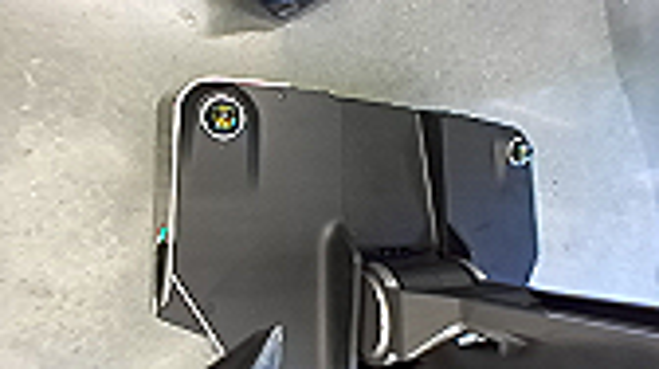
> Determine whether the surface at (72, 155) or the surface at (570, 210) is closer to the camera.
It's the surface at (72, 155).
> Let me check the distance from the surface at (194, 174) to the surface at (464, 68).
I get 88 cm.
> The surface at (570, 210) is how far from the surface at (649, 92)?
Estimated: 72 cm.
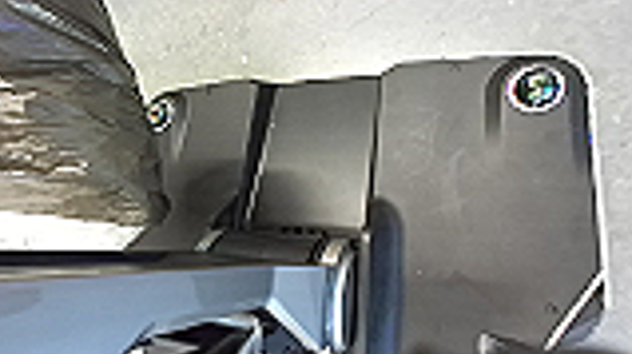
> Determine whether the surface at (101, 212) or the surface at (268, 53) is closer to the camera.
It's the surface at (101, 212).
> Let me check the distance from the surface at (371, 204) to the surface at (101, 212).
I get 29 cm.
> The surface at (514, 173) is how far from the surface at (626, 65)?
Estimated: 41 cm.
